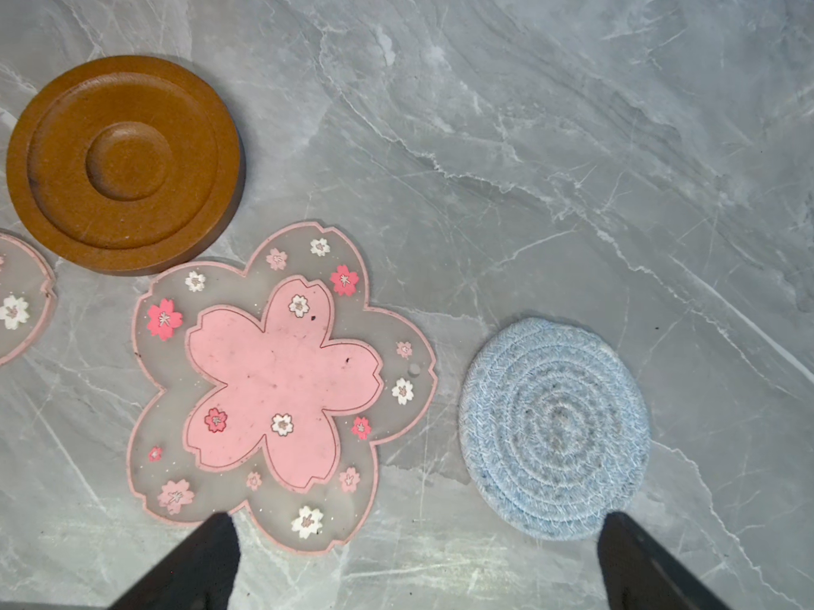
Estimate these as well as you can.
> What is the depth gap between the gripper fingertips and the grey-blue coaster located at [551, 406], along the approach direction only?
About 11.0 cm
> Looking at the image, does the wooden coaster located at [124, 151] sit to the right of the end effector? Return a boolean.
False
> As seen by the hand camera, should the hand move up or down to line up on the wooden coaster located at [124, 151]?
Up
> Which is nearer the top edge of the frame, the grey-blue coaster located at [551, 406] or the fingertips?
The grey-blue coaster located at [551, 406]
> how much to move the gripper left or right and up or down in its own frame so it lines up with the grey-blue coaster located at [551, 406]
Right by 7.6 cm, down by 5.8 cm
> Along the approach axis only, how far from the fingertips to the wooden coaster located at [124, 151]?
About 16.3 cm
